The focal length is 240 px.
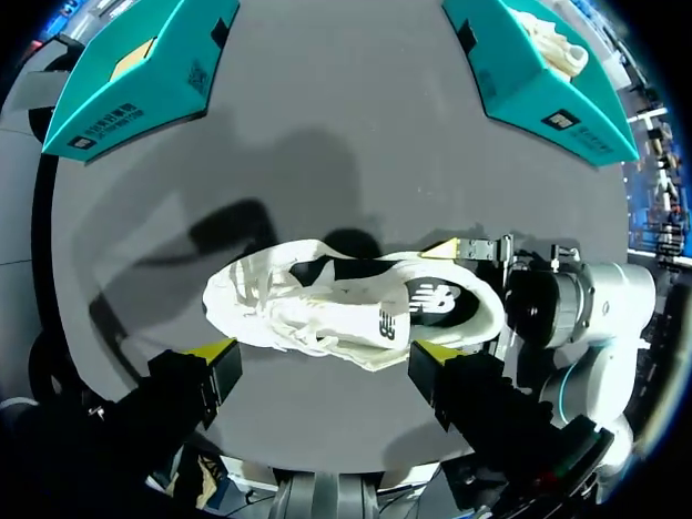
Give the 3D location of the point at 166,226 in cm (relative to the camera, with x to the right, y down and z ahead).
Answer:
(-24.5, -4.5, 25.2)

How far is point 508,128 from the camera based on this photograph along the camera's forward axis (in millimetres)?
247

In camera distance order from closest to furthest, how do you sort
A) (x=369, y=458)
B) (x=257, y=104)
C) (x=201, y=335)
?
(x=257, y=104)
(x=201, y=335)
(x=369, y=458)

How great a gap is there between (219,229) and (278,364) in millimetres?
188

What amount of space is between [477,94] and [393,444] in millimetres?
563

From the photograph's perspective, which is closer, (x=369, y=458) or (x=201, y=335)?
(x=201, y=335)

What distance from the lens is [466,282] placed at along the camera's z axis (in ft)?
0.579

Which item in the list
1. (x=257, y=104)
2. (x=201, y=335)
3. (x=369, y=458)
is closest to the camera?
(x=257, y=104)

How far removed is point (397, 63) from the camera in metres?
0.235

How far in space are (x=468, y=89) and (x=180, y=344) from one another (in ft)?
1.867

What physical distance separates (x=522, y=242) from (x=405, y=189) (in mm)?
194

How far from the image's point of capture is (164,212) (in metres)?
0.249

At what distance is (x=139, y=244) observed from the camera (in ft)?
0.828

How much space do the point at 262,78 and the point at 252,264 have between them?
0.831 ft

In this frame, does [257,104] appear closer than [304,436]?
Yes

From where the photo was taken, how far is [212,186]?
0.249 metres

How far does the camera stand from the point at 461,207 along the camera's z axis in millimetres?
260

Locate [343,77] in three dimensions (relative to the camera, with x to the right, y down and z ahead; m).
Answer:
(-0.001, -0.236, 0.237)

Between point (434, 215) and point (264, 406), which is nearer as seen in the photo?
point (434, 215)

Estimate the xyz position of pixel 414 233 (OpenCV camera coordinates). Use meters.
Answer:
(0.079, -0.030, 0.262)

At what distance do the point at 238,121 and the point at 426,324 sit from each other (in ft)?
1.079

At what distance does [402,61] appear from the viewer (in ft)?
0.770

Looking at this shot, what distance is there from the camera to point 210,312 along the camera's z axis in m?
0.210
